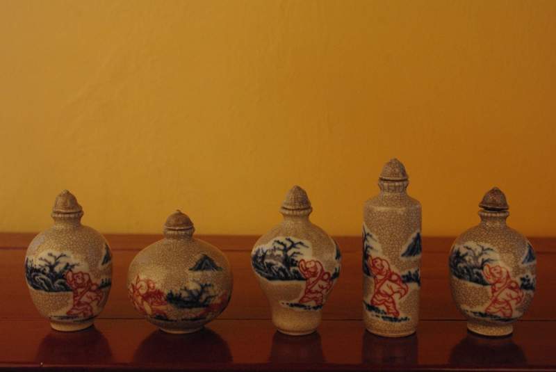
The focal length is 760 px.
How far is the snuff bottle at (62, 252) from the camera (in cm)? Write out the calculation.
Edge pixels: (67, 190), (67, 331)
Actual size: about 7.7 cm
Size in the image = 331 - 190 = 141 px
Depth = focal length * actual size / size in the image = 760 * 7.7 / 141 = 41.5 cm
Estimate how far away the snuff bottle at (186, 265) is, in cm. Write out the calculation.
Edge pixels: (146, 246), (214, 319)
Actual size: about 5.3 cm
Size in the image = sqrt((214 - 146)^2 + (319 - 246)^2) = 100 px
Depth = focal length * actual size / size in the image = 760 * 5.3 / 100 = 40.3 cm
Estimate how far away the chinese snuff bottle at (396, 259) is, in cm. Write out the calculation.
Edge pixels: (393, 158), (392, 337)
Actual size: about 9.5 cm
Size in the image = sqrt((393 - 392)^2 + (337 - 158)^2) = 179 px
Depth = focal length * actual size / size in the image = 760 * 9.5 / 179 = 40.3 cm
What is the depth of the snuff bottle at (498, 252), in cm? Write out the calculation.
Edge pixels: (492, 187), (492, 336)
Actual size: about 7.8 cm
Size in the image = 336 - 187 = 149 px
Depth = focal length * actual size / size in the image = 760 * 7.8 / 149 = 39.8 cm
